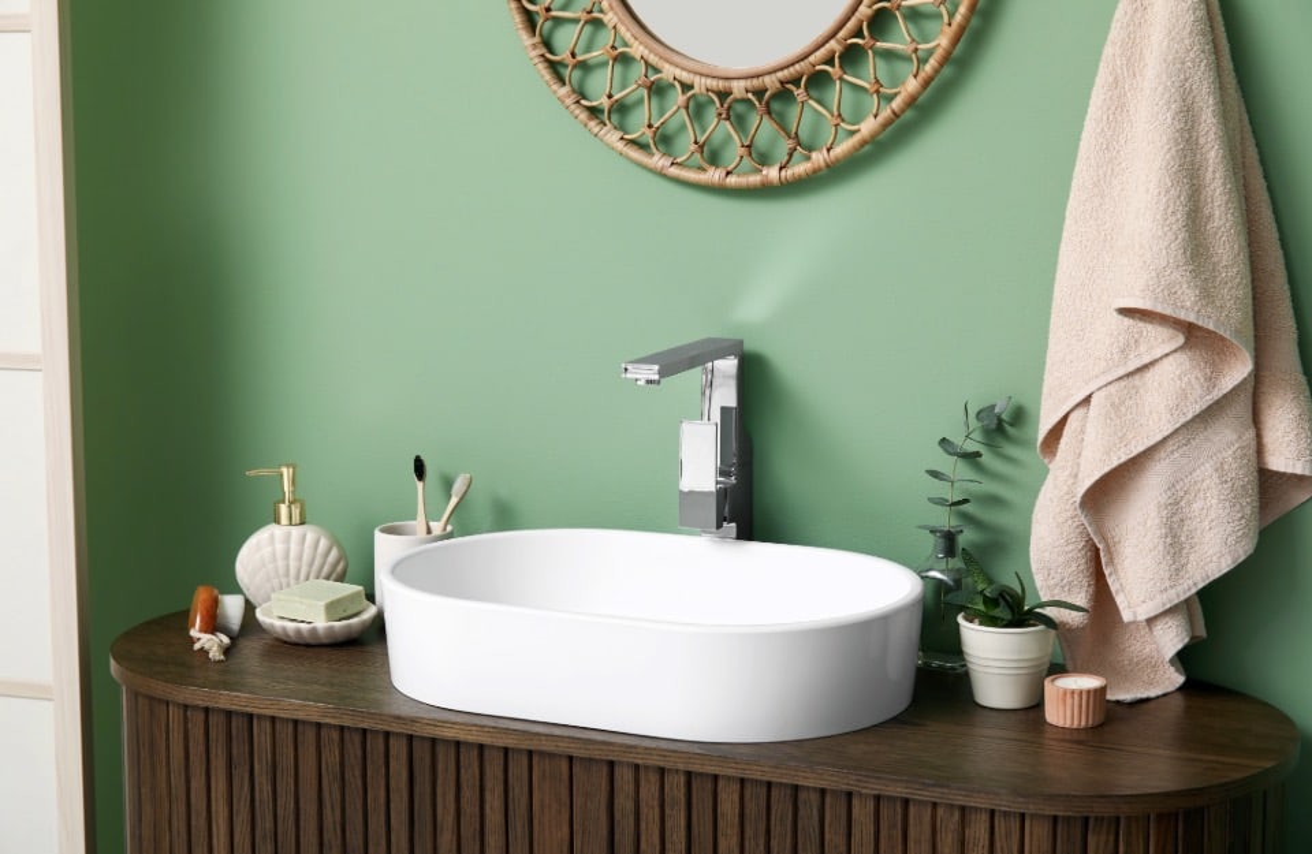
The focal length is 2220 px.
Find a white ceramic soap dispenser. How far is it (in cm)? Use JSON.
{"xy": [287, 547], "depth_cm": 241.6}
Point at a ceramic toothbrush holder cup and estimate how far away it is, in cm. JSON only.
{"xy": [398, 547], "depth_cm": 240.5}
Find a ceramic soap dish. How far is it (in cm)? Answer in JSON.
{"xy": [315, 629], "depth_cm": 229.8}
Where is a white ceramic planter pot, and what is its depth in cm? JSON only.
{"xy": [1006, 663], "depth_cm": 211.9}
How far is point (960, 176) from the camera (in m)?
2.266
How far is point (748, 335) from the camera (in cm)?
236.6
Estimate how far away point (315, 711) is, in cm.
213.0
